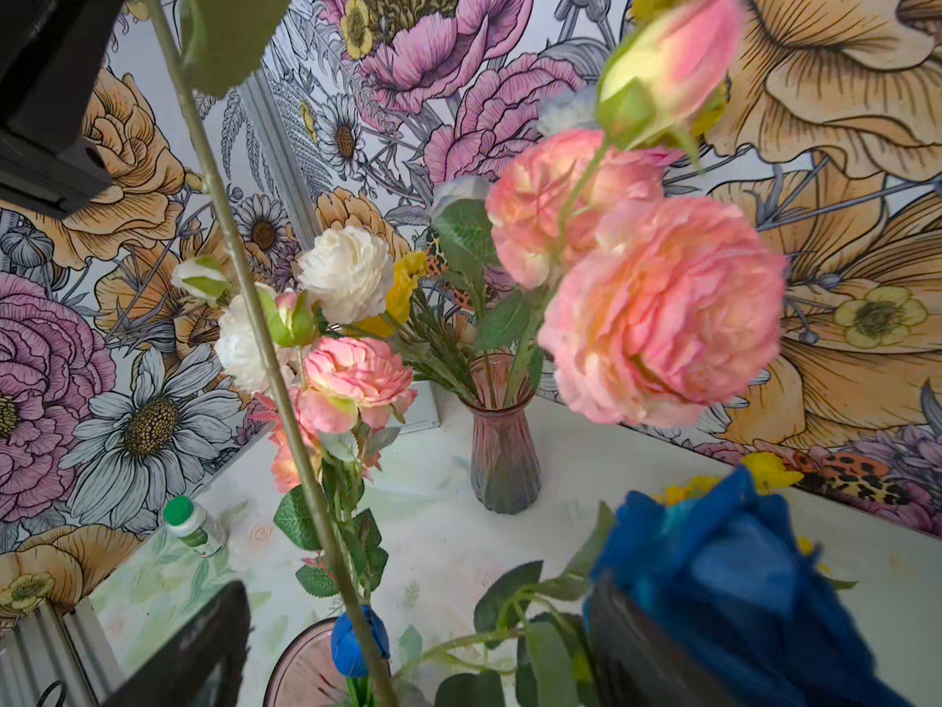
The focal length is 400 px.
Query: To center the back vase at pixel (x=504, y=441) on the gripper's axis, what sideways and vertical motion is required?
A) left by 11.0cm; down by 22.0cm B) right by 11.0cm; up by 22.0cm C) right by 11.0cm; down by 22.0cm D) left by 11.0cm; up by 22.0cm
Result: C
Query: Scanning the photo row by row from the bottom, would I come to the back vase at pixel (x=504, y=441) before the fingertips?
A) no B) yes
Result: A
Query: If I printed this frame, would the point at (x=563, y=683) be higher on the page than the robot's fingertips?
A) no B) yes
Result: A
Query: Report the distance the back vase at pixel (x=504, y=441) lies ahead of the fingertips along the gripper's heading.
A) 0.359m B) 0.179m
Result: A
